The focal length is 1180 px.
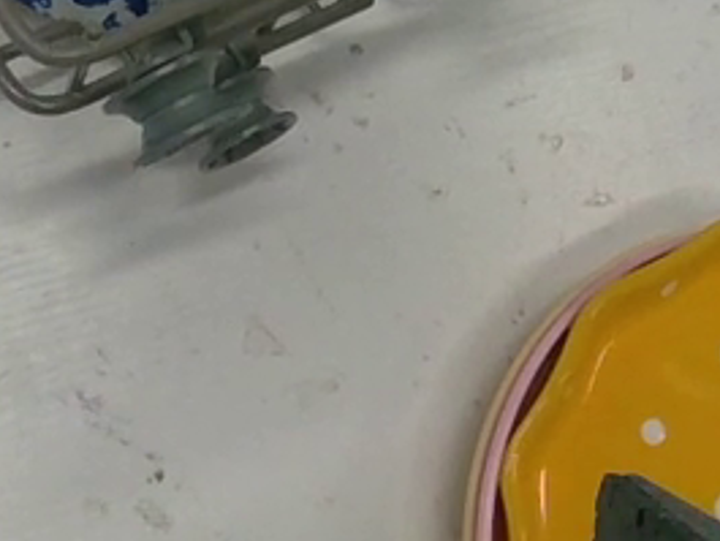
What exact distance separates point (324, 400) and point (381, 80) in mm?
101

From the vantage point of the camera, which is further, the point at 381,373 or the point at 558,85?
the point at 558,85

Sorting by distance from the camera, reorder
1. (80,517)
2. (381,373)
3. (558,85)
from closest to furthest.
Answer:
(80,517), (381,373), (558,85)

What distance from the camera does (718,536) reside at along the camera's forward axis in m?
0.116

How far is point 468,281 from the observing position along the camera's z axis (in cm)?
36.8

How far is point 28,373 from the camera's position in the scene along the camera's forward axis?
0.320 metres

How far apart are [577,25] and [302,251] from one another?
12.2cm

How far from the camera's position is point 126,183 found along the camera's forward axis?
338mm

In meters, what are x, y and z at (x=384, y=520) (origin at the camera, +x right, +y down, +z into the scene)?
(0.007, 0.075, 0.348)

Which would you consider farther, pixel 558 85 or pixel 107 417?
pixel 558 85

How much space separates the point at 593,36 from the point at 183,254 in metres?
0.157

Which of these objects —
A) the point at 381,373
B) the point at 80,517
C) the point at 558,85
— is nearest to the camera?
the point at 80,517

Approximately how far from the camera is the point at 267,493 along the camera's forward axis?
0.338 metres

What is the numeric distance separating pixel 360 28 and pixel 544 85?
6.4 cm

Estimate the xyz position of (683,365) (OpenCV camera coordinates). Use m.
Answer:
(0.095, 0.029, 0.353)

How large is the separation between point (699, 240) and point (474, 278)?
0.067m

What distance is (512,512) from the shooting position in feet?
1.049

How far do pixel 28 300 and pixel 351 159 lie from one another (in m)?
0.106

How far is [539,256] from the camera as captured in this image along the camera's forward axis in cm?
37.8

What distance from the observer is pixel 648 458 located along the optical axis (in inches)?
13.62

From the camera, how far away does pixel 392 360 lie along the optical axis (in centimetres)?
35.6

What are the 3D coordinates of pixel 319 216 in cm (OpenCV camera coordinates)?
(-1.3, -1.6, 35.6)
